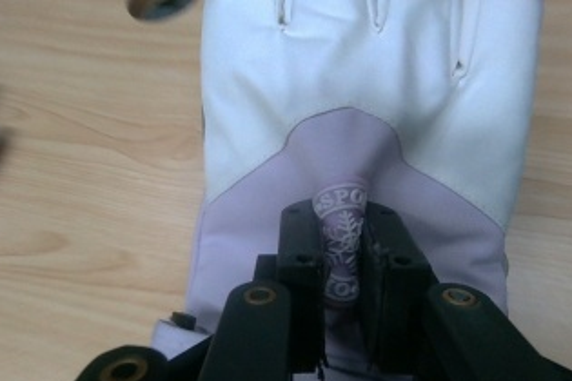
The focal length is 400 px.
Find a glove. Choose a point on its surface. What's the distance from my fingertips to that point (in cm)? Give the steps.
Where the fingertips would meet: at (328, 240), depth ≈ 11.2 cm
Glove: at (369, 95), depth ≈ 9.0 cm
Forward = object depth − fingertip depth = 9.0 − 11.2 = -2.2 cm
Right of the fingertips ≈ 0.8 cm
Down from the fingertips ≈ -3.4 cm
Distance = √(forward² + right² + down²) = √((-2.2)² + 0.8² + (-3.4)²) = 4.1 cm
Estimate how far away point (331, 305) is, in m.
0.094
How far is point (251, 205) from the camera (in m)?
0.117
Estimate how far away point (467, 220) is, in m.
0.105
